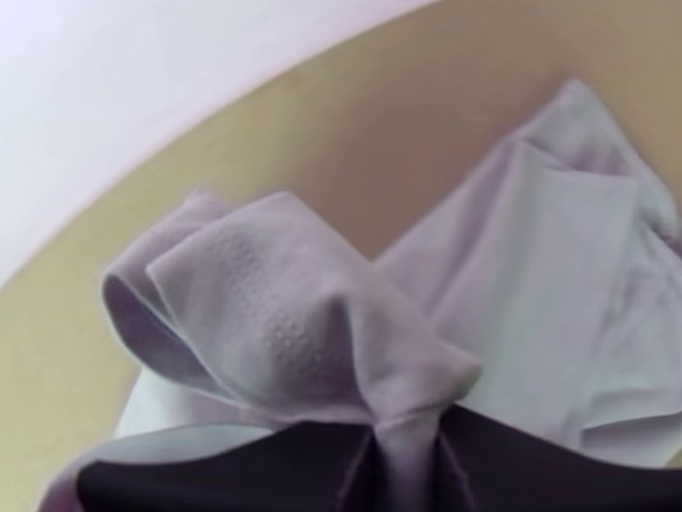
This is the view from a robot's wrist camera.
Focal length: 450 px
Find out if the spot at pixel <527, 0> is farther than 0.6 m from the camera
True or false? false
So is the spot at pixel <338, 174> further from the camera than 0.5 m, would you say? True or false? false
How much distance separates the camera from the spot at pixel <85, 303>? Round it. 0.28 m
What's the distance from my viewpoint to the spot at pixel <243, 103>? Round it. 0.30 m
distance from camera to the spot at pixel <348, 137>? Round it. 0.28 m
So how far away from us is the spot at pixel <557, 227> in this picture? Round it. 0.22 m
